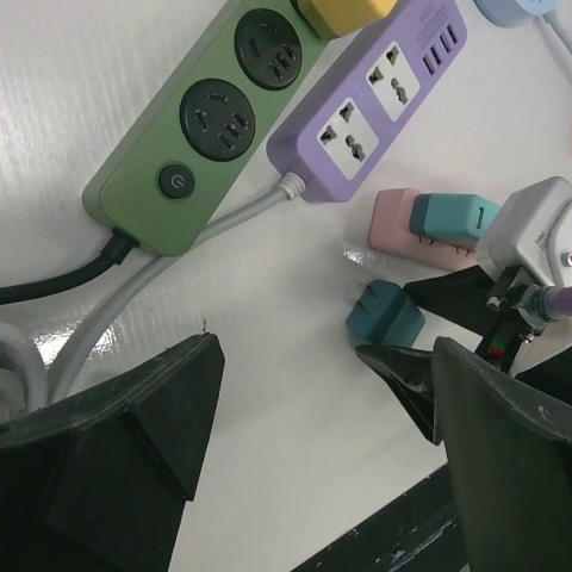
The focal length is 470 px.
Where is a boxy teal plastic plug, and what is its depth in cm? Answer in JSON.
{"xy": [454, 219], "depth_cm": 27.7}
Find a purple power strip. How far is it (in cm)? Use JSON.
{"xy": [427, 29], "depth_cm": 28.3}
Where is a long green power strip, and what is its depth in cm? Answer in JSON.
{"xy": [162, 184], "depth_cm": 20.2}
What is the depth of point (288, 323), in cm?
29.1
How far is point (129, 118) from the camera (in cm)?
21.6
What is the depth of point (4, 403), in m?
0.17
